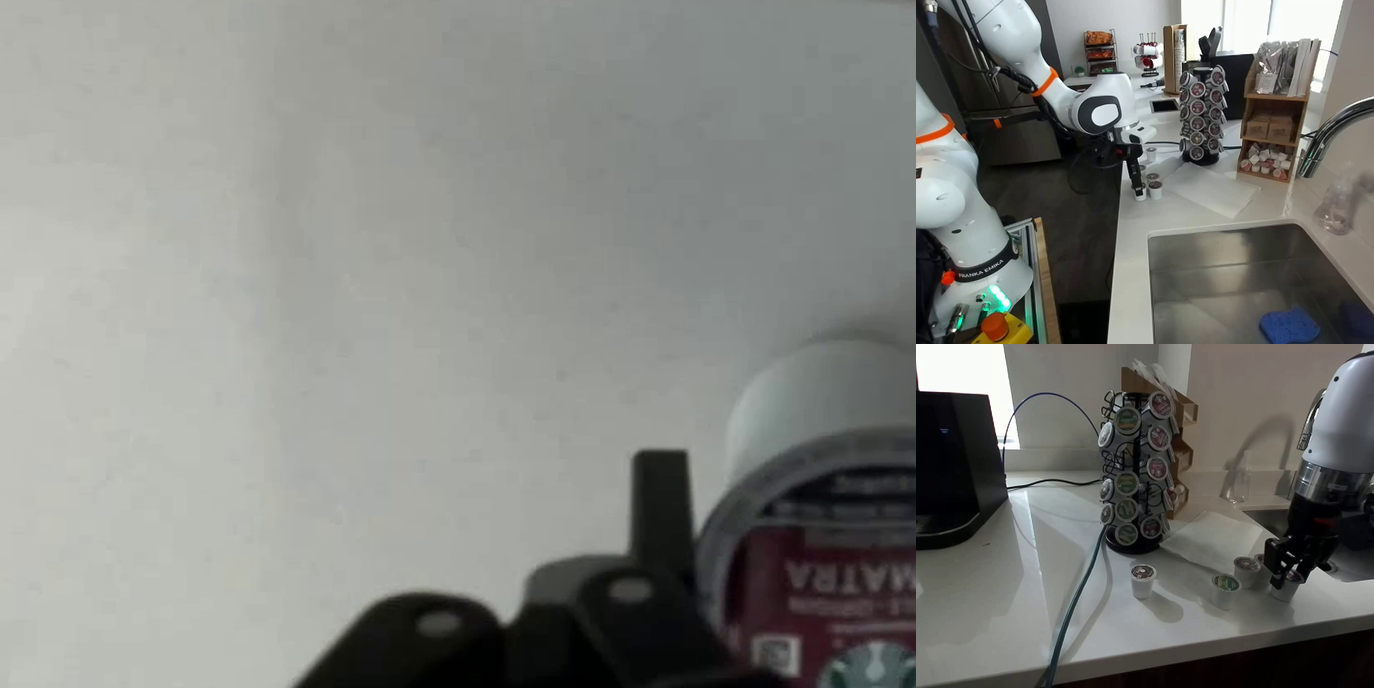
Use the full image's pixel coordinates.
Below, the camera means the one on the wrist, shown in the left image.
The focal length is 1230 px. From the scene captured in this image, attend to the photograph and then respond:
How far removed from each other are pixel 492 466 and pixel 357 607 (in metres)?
0.038

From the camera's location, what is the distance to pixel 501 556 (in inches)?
8.23

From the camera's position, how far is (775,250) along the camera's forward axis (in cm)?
18.0

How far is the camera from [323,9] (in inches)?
6.98

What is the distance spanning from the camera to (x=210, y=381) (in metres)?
0.204

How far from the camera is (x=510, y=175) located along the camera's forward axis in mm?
183

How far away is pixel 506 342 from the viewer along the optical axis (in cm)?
19.3

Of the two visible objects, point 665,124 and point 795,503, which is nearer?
point 795,503

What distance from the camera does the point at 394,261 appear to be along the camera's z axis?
0.191 m

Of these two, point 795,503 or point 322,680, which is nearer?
point 322,680

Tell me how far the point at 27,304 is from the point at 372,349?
5.3cm

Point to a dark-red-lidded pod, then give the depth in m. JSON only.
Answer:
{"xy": [888, 602], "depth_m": 0.146}

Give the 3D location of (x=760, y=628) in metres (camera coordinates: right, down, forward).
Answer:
(0.038, 0.036, 0.151)

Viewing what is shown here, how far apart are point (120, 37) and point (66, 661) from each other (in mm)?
113

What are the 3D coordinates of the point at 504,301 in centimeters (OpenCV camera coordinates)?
(0.8, -0.6, 19.1)

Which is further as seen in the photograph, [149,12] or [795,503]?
[149,12]

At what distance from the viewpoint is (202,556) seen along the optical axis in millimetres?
218

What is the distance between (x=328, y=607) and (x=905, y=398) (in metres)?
0.110
